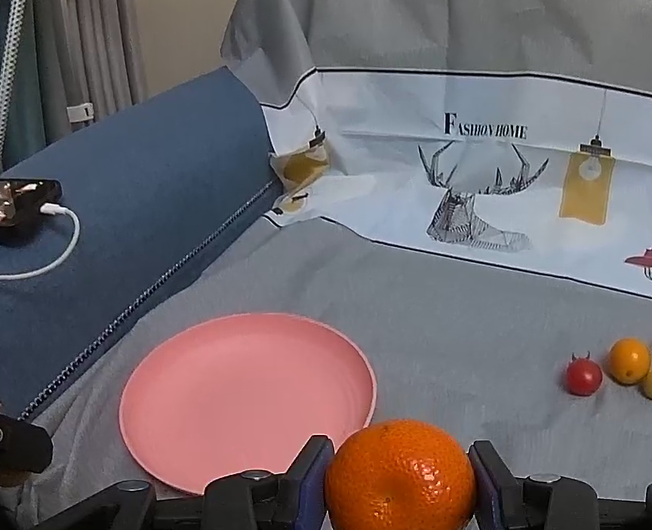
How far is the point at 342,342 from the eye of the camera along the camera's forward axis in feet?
1.510

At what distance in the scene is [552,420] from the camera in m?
0.397

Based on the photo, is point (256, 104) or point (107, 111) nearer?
point (256, 104)

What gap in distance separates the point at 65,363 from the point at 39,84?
67.0 centimetres

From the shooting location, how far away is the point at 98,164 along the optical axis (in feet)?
1.687

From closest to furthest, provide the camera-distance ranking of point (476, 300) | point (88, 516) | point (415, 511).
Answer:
point (88, 516), point (415, 511), point (476, 300)

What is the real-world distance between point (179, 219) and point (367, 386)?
10.79 inches

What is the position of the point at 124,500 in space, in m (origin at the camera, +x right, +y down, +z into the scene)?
(-0.035, 0.038, 0.085)

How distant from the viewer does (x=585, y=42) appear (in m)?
0.603

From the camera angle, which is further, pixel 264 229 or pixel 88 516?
pixel 264 229

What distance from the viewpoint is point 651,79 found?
592 millimetres

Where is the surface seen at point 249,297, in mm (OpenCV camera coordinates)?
(-75, 30, 550)

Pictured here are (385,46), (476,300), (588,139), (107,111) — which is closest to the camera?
(476,300)

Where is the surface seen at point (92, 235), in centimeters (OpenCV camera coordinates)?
(-20.1, -2.8, 45.7)

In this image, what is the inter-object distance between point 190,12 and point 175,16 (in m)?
0.040

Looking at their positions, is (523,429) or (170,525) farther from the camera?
(523,429)

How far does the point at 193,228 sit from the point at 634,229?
20.25 inches

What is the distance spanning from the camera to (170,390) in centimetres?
44.1

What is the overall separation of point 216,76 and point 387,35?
24.4cm

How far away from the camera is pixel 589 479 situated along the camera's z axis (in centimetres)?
34.4

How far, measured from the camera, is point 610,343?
18.45 inches

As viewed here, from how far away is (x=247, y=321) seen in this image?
49.5cm

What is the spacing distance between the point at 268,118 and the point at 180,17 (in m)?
0.513
